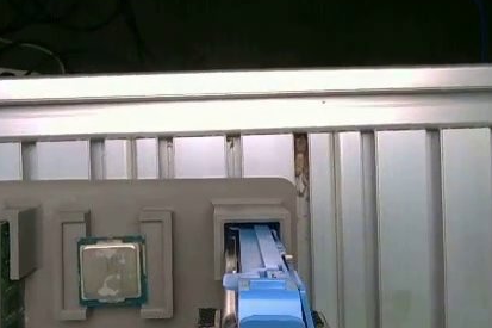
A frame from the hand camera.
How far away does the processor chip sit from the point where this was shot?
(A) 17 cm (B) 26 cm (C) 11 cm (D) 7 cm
(B) 26 cm

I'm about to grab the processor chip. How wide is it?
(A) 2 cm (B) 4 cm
(B) 4 cm

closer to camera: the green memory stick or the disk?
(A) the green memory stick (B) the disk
(B) the disk

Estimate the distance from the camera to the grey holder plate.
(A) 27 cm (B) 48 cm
(A) 27 cm

